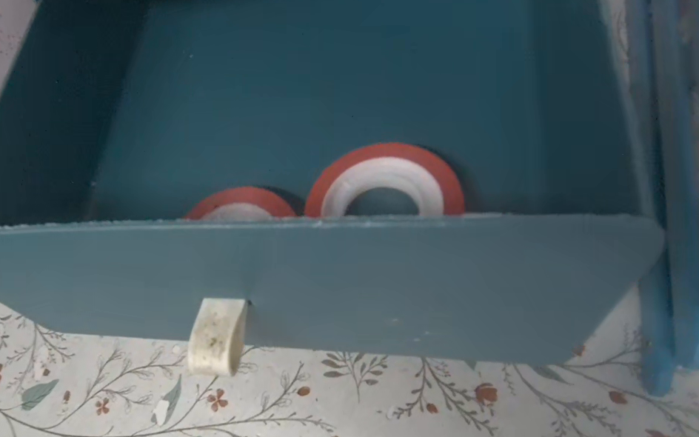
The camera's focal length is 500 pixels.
Note to self: check how much farther the point at (315, 293) is from the camera than the point at (640, 221). In mm, please. Digits only.

30

what is the distance from camera to the point at (395, 101) minus the distance to the pulled-out teal drawer at pixel (298, 276)
In mm, please. Digits only.

91

how far apart the pulled-out teal drawer at pixel (298, 276) and the point at (359, 239)
In mm, please. Digits only.

22

am i right that the point at (359, 239) is further from camera than the point at (463, 188)
Answer yes or no.

No

Find the depth of the point at (54, 427). In mm, please. Digits only.

307

In this picture, how far from the camera is the point at (512, 407) in mm? Digits only.

295

How distant is the point at (512, 407) from the point at (463, 188) in mm? Digits only.

160

